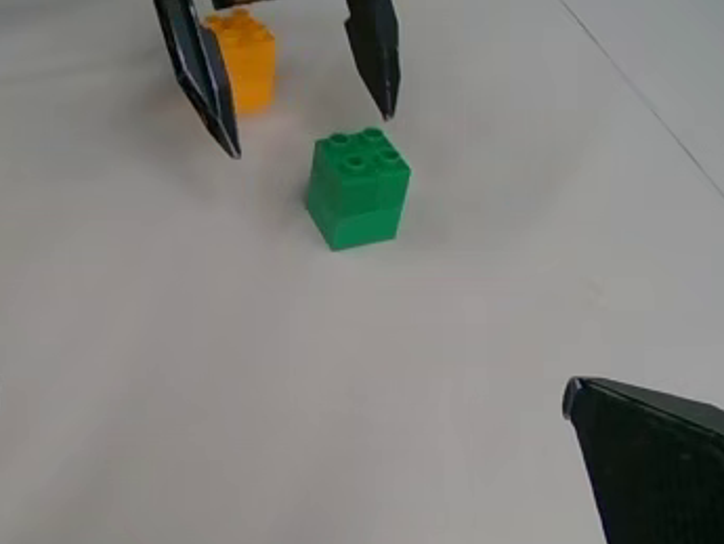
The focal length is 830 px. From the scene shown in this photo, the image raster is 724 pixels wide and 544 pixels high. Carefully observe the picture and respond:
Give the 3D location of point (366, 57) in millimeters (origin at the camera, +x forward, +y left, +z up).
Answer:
(380, -1, 94)

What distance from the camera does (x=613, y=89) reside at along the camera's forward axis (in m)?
0.490

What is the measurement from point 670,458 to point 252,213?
0.298 m

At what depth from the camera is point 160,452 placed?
0.269m

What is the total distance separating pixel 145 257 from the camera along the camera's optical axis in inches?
13.32

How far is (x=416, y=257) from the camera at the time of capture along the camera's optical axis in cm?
36.3

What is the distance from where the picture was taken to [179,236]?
351 mm

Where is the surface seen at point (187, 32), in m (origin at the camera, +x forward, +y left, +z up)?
(0.353, 0.074, 0.101)

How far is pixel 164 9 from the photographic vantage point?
1.155ft

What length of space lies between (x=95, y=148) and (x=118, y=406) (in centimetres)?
15.8

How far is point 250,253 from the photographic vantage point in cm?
34.9

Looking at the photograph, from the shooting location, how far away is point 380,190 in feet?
1.132

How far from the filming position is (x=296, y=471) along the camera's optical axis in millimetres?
273

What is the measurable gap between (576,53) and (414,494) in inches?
12.95

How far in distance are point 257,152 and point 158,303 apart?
10.9 centimetres

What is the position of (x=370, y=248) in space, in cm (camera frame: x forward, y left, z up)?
(36.2, -0.3, 0.9)

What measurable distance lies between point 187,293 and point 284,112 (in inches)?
5.31

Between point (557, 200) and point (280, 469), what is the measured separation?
204 mm
